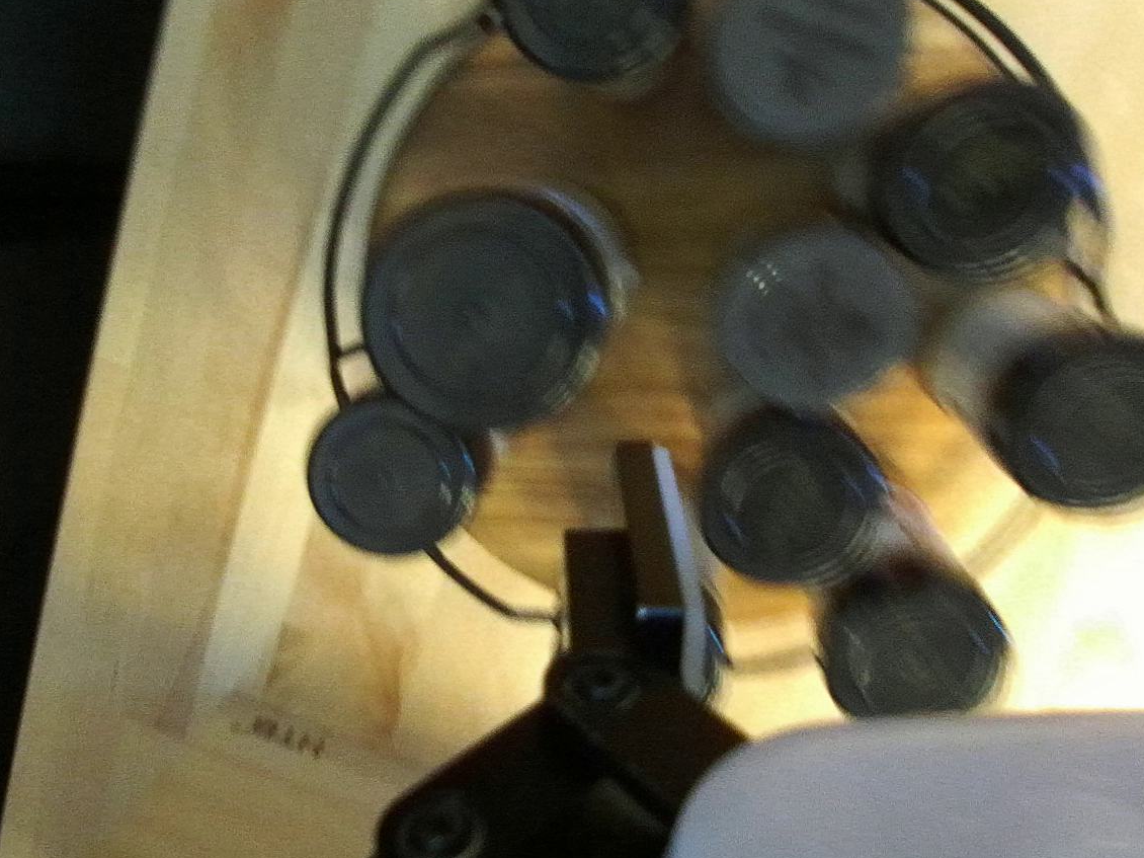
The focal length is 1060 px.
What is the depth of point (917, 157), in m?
0.228
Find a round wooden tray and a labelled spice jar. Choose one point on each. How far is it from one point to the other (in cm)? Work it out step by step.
Round wooden tray: at (698, 186), depth ≈ 33.9 cm
Labelled spice jar: at (1082, 399), depth ≈ 23.3 cm
Difference in the image plane ≈ 9.6 cm
Depth difference = 33.9 - 23.3 = 10.6 cm
Total distance = sqrt(difference in the image plane^2 + depth difference^2) = sqrt(9.6^2 + 10.6^2) = 14.3 cm
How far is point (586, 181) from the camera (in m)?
0.344
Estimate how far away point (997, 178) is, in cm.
22.7
